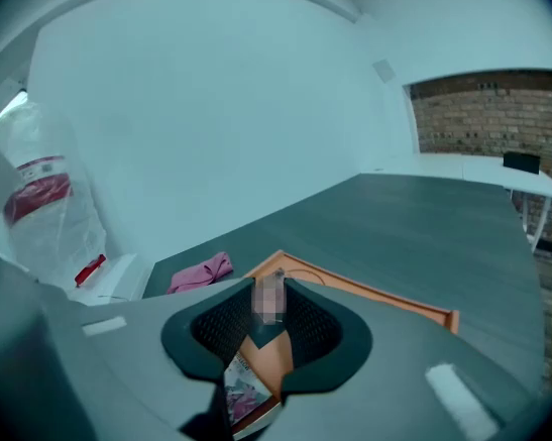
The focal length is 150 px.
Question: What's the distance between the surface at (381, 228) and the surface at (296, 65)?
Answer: About 77cm

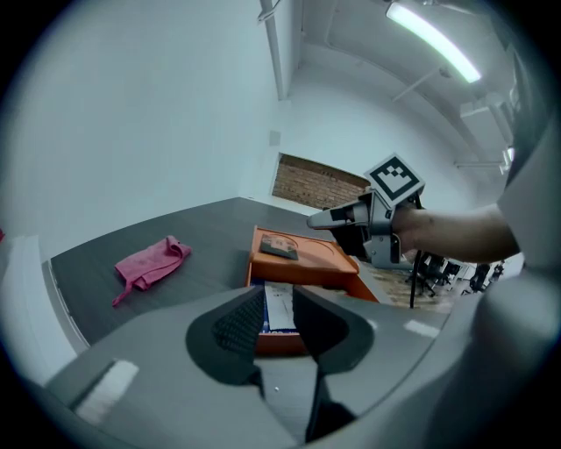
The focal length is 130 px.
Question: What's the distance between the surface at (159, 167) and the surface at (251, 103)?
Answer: About 80cm

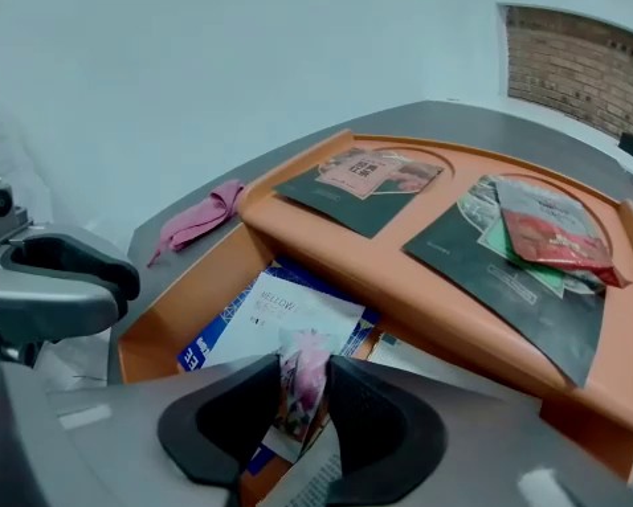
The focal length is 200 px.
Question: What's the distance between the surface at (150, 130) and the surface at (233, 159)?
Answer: About 20cm

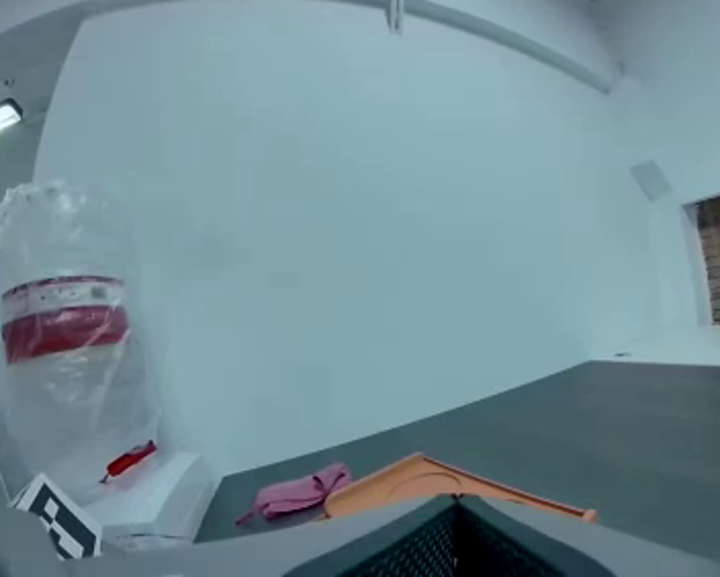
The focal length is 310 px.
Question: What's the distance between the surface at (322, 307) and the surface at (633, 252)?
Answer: About 123cm

